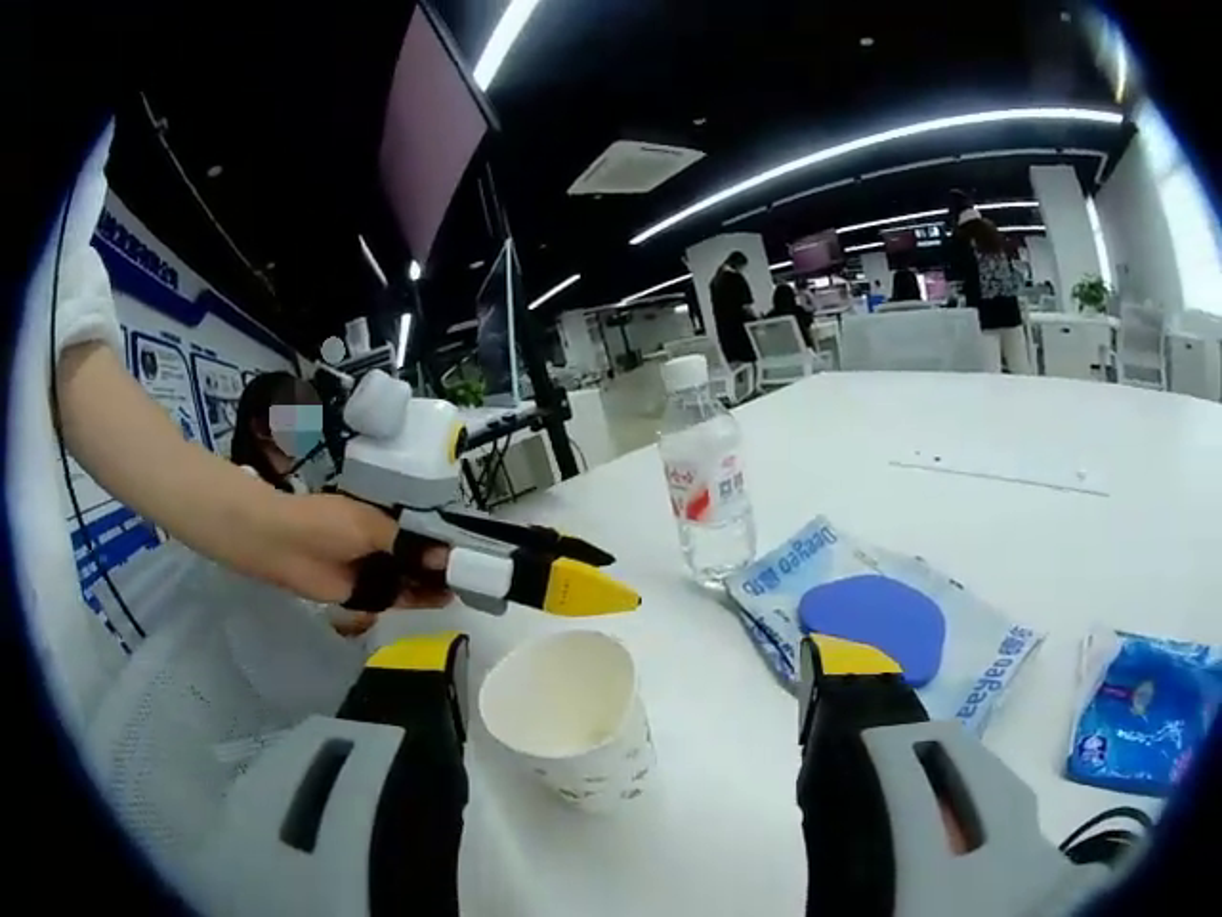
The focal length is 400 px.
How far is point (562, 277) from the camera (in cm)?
491.5
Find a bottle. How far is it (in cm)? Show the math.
Location: (703, 486)
Edge pixels: (666, 478), (741, 463)
Span in pixels = sqrt((741 - 666)**2 + (478 - 463)**2) = 76 px
True span ~ 5.5 cm
Distance = focal length * true span / span in pixels = 400 * 5.5 / 76 = 28.9 cm
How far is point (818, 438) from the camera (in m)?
0.572
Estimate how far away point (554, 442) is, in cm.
74.5
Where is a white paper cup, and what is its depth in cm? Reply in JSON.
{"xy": [562, 717], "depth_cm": 16.1}
